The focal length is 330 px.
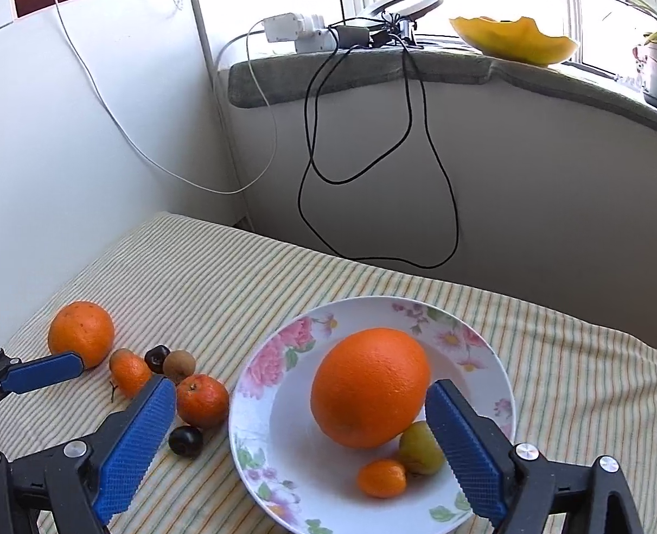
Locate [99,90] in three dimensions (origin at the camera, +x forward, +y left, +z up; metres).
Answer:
(0.350, 0.321, 0.266)

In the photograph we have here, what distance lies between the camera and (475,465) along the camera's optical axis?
0.070 metres

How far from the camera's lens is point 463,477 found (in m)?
0.075

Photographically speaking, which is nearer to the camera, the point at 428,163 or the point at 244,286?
the point at 244,286

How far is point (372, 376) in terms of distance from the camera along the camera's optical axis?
6.53 inches

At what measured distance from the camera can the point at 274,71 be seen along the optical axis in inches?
18.01

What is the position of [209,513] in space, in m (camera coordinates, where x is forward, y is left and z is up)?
(0.160, 0.072, -0.156)

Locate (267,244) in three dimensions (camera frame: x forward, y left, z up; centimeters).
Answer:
(37.9, 6.9, 2.6)

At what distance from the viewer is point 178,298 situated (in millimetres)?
330

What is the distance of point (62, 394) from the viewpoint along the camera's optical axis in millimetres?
231

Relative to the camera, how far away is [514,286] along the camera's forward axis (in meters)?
0.477

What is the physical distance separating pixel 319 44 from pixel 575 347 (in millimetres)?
515

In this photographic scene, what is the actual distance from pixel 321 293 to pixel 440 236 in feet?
0.887

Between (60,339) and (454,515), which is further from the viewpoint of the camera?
(60,339)

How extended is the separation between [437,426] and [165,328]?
0.922 ft

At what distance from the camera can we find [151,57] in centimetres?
40.4

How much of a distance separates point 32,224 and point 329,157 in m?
0.454

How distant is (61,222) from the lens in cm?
36.0

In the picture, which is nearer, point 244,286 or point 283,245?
point 244,286

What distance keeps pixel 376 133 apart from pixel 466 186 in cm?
14.6

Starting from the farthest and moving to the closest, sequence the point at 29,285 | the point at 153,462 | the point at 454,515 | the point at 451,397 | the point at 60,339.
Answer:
the point at 29,285
the point at 60,339
the point at 153,462
the point at 454,515
the point at 451,397

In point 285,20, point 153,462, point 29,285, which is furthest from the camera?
point 285,20

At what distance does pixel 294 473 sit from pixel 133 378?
0.488 feet
